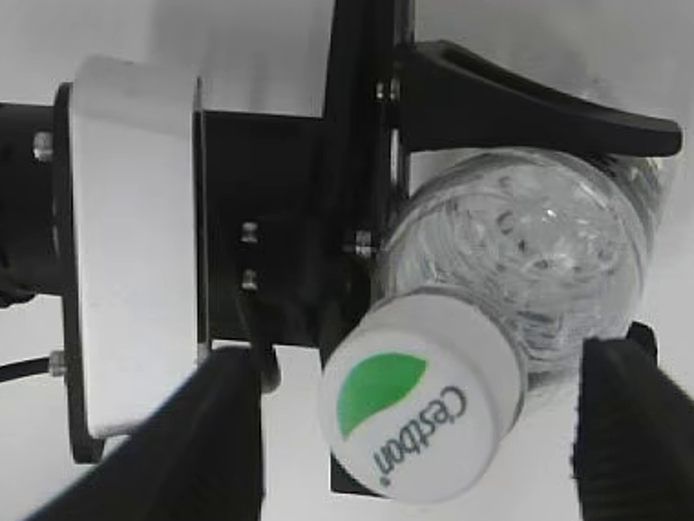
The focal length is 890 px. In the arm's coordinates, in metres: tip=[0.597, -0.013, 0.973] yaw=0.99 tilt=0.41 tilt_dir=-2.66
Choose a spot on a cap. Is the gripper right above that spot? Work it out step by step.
Cap: at (420, 395)
Going straight down, the gripper lands at: (460, 361)
Gap right in the image: about -0.006 m
Gap up in the image: about -0.005 m
Image right, in the arm's axes = (cos(yaw), sin(yaw)) = (cos(0.99), sin(0.99)) = (0.549, 0.836)
Image up, in the arm's axes = (-sin(yaw), cos(yaw)) = (-0.836, 0.549)
Move = gap right * image right + gap up * image up = -0.006 * (0.549, 0.836) + (-0.005) * (-0.836, 0.549) = (0.001, -0.008) m
Target = tip + move = (0.597, -0.013) + (0.001, -0.008) = (0.598, -0.021) m
Distance to move = sqrt(0.001^2 + (-0.008)^2) = 0.008 m
Lined up (within 0.02 m)? 0.008 < 0.02, so yes
